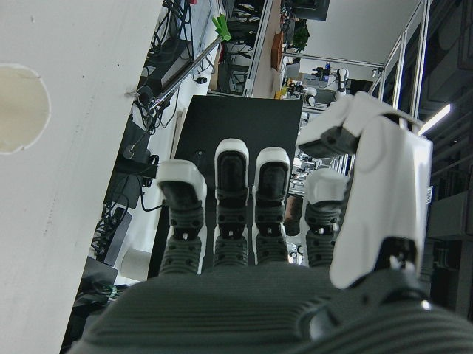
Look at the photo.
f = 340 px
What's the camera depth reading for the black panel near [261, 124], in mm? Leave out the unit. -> 900
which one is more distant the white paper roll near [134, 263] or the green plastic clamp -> green plastic clamp
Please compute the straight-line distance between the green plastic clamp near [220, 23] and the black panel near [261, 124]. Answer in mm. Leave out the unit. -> 591
